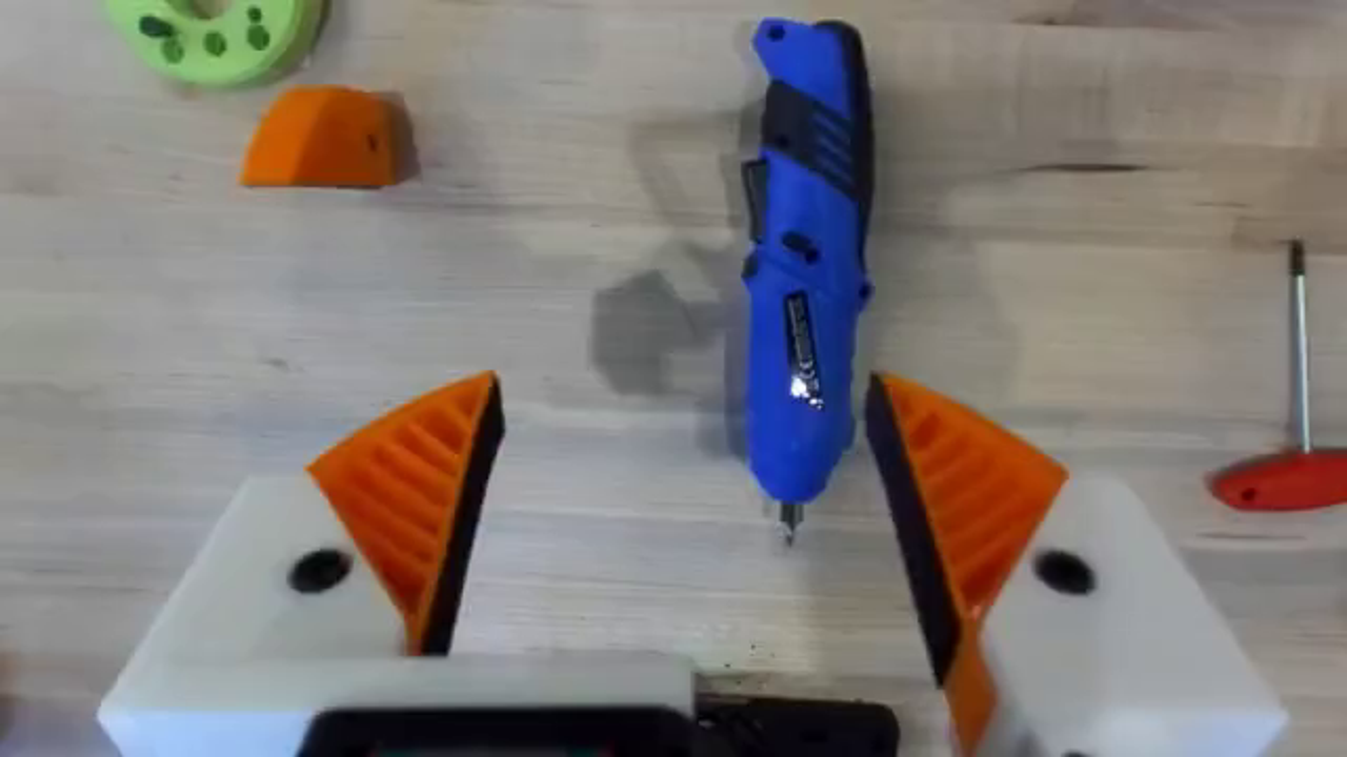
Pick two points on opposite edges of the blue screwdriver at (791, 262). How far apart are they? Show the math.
True size ≈ 4.9 cm
Edge pixels: (746, 262), (864, 264)
Size in the image = √((864 − 746)² + (264 − 262)²) = 118 px
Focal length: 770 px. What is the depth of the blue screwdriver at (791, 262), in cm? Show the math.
Distance = focal length × true size ÷ size in the image = 770 × 4.9 ÷ 118 = 32.0 cm
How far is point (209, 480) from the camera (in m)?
0.391
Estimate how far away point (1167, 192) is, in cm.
34.2
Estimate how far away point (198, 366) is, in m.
0.377
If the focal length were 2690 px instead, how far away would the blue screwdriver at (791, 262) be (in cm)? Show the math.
Distance = focal length × true size ÷ size in the image = 2690 × 4.9 ÷ 118 = 111.7 cm
